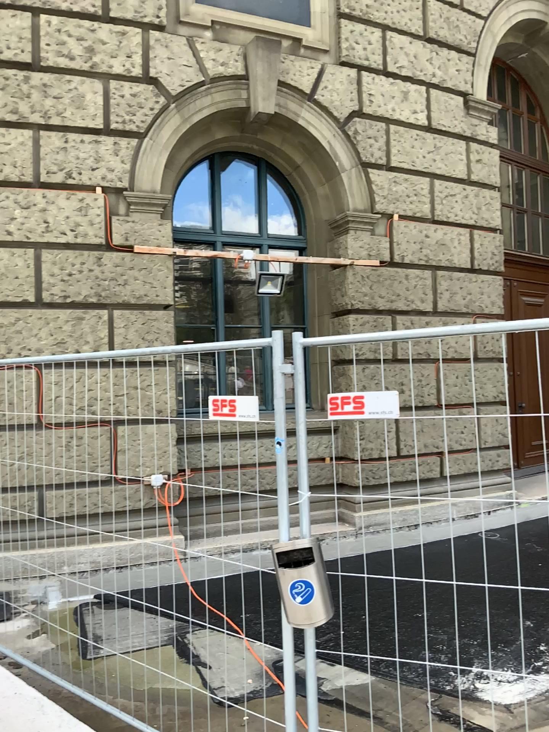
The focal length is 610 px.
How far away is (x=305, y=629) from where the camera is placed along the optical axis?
224cm

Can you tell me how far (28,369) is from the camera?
3475 millimetres

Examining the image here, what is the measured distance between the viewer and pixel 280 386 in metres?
2.34

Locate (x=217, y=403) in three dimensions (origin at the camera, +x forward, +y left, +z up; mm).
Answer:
(2549, 244, -164)

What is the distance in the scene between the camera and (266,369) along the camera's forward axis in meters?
2.38

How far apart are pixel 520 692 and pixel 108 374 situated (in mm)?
2571

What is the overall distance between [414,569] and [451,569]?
0.14 metres

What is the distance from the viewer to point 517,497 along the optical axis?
2.09 m

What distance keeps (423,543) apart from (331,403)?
606 mm

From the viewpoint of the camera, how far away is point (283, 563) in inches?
85.4

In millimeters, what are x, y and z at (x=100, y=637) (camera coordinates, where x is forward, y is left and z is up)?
(4176, 1202, -1875)

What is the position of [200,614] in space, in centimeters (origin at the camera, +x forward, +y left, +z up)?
(430, 53, -177)

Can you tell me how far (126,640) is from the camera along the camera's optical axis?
417 cm

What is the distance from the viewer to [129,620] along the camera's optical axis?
13.8 ft

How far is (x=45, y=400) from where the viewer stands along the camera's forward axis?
3439 mm

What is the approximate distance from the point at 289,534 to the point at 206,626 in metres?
2.30
